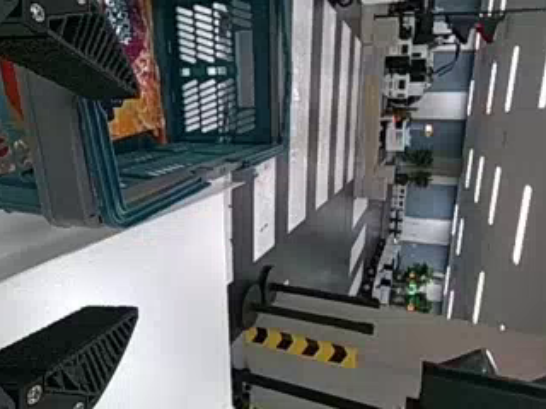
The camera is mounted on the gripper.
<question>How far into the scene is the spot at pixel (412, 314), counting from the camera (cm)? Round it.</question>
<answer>around 297 centimetres</answer>
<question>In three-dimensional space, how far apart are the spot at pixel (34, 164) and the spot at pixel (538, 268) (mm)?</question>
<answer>around 5877 millimetres</answer>
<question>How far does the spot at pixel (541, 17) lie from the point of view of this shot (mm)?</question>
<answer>around 5776 millimetres</answer>
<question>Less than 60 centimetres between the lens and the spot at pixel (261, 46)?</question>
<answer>yes</answer>
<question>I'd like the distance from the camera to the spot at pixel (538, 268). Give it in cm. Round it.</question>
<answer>around 477 centimetres</answer>
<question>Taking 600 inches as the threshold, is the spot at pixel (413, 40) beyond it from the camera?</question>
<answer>no</answer>
